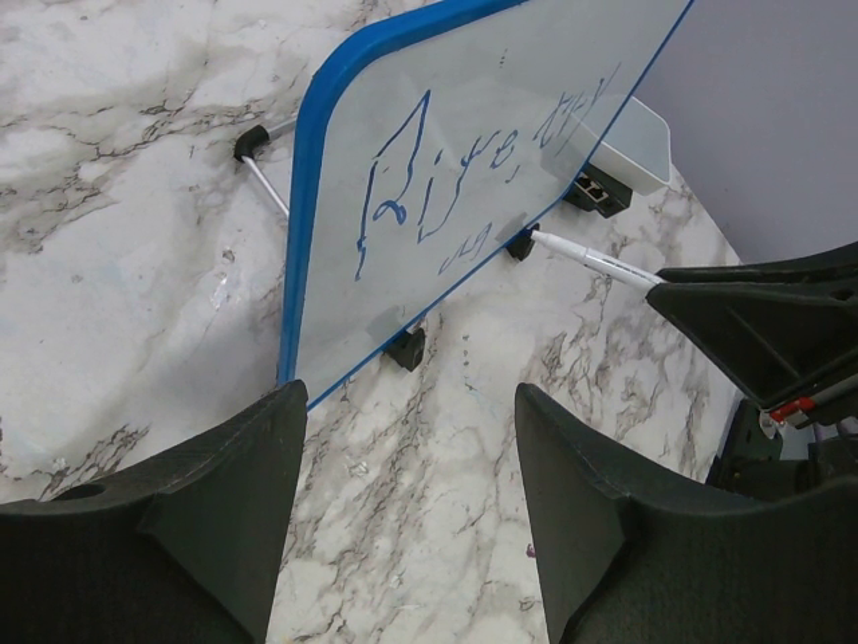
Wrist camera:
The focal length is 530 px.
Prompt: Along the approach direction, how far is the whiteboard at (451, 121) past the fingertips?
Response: Roughly 8 centimetres.

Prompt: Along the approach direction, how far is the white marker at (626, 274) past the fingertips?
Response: Roughly 11 centimetres.

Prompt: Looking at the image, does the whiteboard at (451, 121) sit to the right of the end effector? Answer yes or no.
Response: yes

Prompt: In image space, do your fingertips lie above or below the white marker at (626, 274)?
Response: The fingertips appear below the white marker at (626, 274) in the camera image.

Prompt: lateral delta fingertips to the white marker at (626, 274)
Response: About 11 centimetres right.

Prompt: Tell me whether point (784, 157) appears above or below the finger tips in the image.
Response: In the image, point (784, 157) is above the finger tips.

